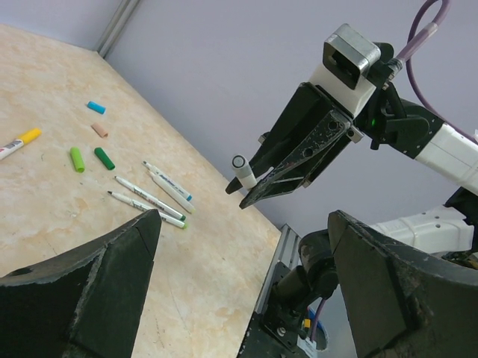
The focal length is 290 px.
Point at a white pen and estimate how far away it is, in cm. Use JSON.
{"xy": [123, 182], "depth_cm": 45.3}
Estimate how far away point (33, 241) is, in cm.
29.2
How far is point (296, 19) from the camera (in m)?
0.70
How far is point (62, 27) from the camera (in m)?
0.70
